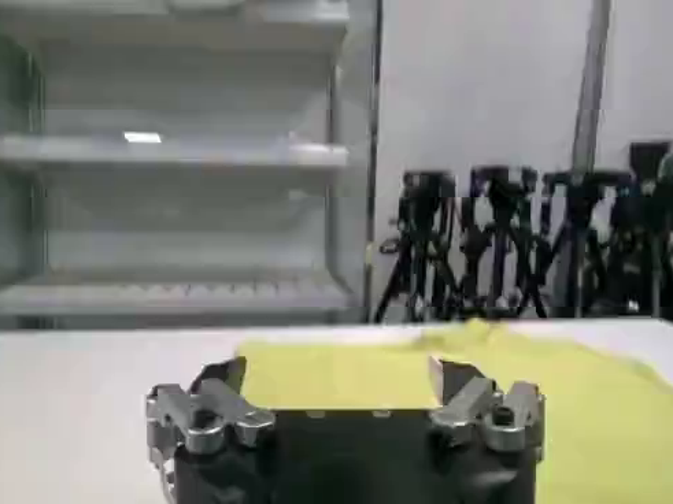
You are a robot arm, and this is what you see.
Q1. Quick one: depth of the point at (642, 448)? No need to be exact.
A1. approximately 42cm

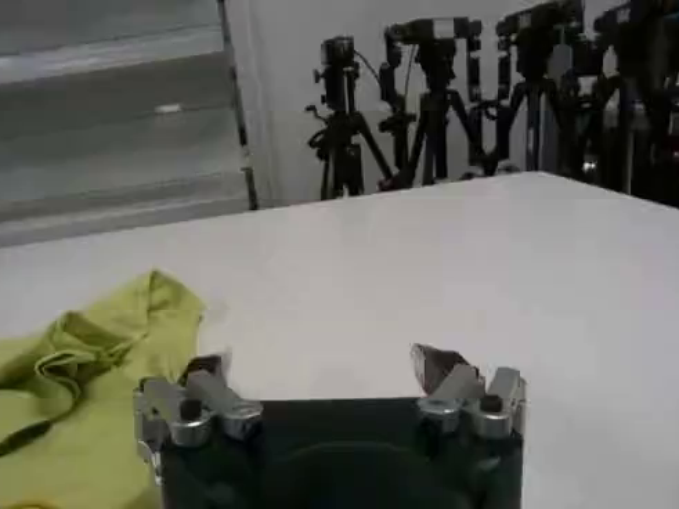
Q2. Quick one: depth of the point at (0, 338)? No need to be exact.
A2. approximately 36cm

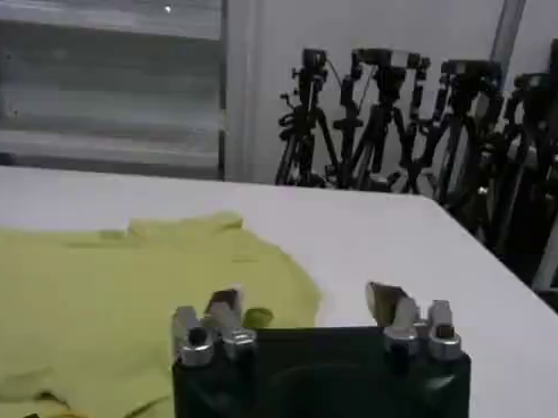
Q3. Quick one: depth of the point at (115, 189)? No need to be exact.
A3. approximately 66cm

